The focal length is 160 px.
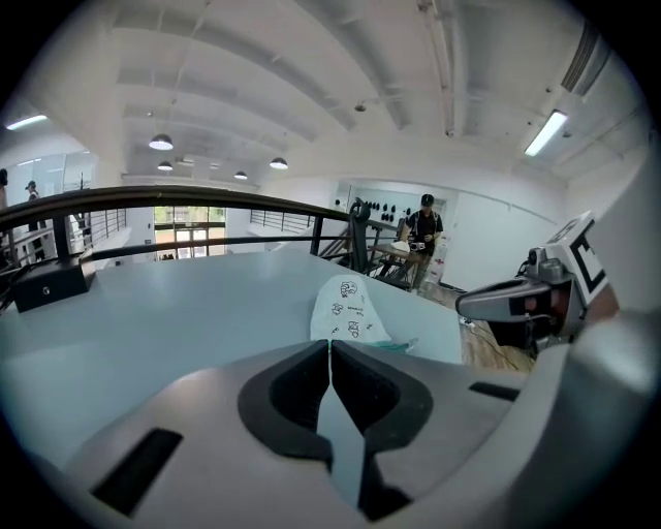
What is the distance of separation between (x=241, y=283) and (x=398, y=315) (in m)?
0.44

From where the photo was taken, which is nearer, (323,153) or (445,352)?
(445,352)

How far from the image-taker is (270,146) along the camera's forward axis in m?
4.68

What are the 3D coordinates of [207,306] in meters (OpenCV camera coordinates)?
(-0.267, 0.093, 0.284)

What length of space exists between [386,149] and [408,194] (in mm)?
1823

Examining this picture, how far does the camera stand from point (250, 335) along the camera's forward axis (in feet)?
0.80

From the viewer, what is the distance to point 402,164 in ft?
11.15

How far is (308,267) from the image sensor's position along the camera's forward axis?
0.65 metres

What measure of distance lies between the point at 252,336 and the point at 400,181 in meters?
4.42

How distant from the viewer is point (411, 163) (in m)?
3.26

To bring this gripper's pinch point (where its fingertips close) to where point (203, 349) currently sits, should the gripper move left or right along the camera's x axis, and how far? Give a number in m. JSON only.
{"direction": "left", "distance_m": 0.203}

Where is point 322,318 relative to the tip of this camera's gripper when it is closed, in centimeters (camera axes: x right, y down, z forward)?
(-2.0, 4.6, 16.3)

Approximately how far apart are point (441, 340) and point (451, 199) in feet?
14.24

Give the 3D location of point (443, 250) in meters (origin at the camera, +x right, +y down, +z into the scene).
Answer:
(2.847, -0.332, 3.406)

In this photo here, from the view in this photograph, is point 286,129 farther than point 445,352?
Yes

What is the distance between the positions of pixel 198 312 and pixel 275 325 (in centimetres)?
16.5

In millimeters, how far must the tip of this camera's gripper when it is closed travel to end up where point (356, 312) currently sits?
200

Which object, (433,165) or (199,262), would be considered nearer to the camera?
(199,262)

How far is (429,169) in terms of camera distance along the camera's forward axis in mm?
3051

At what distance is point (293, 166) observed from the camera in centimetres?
540.7

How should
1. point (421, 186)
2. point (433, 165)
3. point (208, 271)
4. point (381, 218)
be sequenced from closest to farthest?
point (208, 271), point (433, 165), point (421, 186), point (381, 218)

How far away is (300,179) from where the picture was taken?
545.3 cm

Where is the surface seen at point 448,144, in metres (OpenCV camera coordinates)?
(2.817, -2.839, 2.620)

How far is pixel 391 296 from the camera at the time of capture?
499mm

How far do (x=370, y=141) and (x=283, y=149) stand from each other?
3.31 m

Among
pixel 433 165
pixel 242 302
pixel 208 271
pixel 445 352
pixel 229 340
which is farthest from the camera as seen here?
pixel 433 165

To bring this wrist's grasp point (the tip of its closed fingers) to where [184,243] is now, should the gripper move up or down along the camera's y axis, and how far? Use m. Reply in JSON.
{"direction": "up", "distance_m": 0.146}
